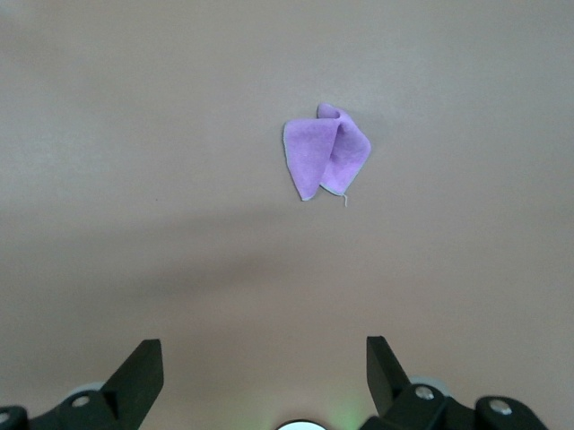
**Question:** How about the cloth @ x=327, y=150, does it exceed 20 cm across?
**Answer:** Nope

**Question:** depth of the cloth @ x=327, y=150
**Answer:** Around 58 cm

